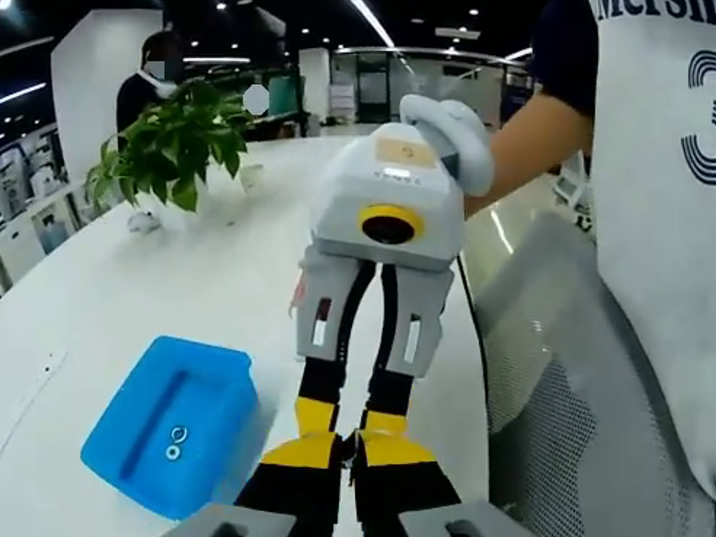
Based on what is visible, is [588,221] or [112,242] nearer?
[112,242]

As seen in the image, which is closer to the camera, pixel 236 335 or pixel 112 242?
pixel 236 335

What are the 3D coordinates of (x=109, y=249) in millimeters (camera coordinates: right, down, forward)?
(-627, -64, 594)

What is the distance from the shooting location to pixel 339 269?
17.1 cm

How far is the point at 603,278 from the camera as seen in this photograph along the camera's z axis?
0.223 metres

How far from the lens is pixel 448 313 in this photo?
1.270ft

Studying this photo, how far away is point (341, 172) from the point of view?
0.384ft

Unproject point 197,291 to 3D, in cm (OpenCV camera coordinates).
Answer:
(-25.2, 3.3, 43.6)

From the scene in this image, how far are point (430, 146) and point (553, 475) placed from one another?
281 millimetres

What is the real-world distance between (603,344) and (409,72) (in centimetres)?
672.4

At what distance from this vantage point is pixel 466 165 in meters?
0.129

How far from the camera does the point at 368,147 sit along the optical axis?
0.122 meters

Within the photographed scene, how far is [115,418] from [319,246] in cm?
25.7

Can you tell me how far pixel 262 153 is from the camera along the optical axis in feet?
4.517

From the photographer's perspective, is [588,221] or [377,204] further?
[588,221]

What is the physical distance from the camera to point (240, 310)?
39.8 cm

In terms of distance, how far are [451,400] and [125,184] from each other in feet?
2.337
